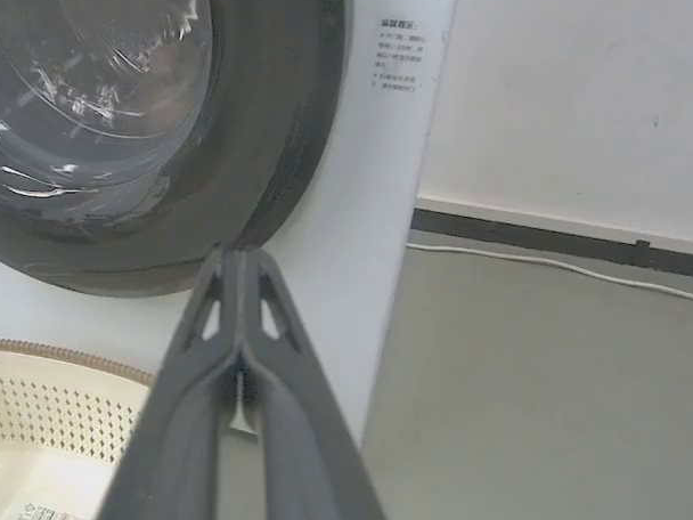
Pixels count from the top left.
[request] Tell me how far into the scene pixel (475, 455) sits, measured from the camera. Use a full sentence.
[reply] Pixel (475, 455) lies at roughly 710 mm from the camera.
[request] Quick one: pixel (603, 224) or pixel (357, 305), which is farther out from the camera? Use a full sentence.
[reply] Out of pixel (357, 305) and pixel (603, 224), the one further from the camera is pixel (603, 224).
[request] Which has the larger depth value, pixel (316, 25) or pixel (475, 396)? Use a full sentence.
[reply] Of pixel (316, 25) and pixel (475, 396), the camera is farther from pixel (475, 396).
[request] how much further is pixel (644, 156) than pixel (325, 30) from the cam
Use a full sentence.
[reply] The difference in camera distance, pixel (644, 156) minus pixel (325, 30), is 628 mm.
